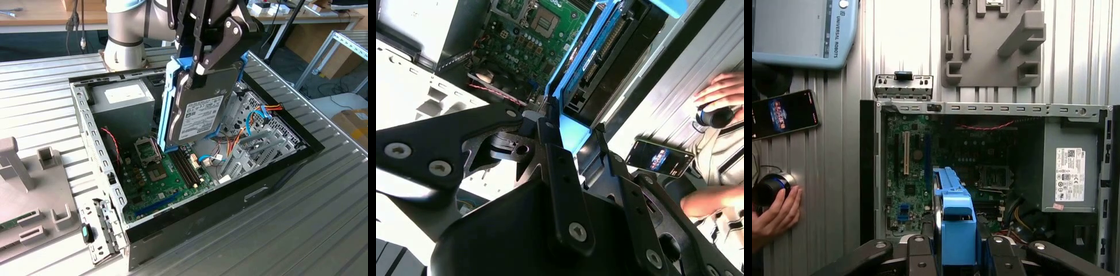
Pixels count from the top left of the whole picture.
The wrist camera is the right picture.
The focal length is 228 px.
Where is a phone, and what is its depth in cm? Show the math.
Location: (783, 114)
Edge pixels: (779, 96), (787, 133)
Size in the image = √((787 − 779)² + (133 − 96)²) = 38 px
Physical size ≈ 7.7 cm
Depth = focal length × physical size ÷ size in the image = 228 × 7.7 ÷ 38 = 46.2 cm
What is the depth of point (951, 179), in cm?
20.9
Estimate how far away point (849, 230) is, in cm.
48.1
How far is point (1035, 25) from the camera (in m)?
0.329
